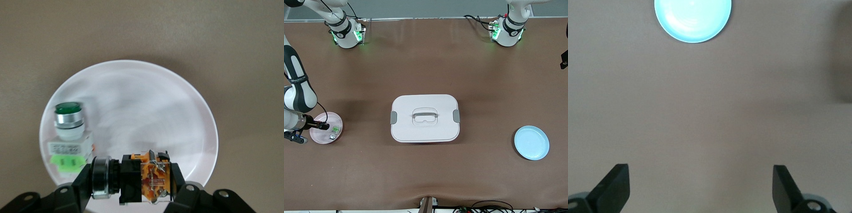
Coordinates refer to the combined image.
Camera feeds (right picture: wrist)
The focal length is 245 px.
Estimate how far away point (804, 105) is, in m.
0.64
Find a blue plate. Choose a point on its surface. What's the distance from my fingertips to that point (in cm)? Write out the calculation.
Where the fingertips would meet: at (700, 179), depth ~ 16.4 cm
Blue plate: at (693, 2), depth ~ 59.4 cm
Ahead = object depth - fingertip depth = 59.4 - 16.4 = 43.0 cm
Right of the fingertips ~ -4.4 cm
Down from the fingertips ~ -26.6 cm
Total distance = sqrt(ahead**2 + right**2 + down**2) = sqrt(43.0**2 + (-4.4)**2 + (-26.6)**2) = 50.8 cm
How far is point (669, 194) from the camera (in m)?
0.70
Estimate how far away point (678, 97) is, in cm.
64.5
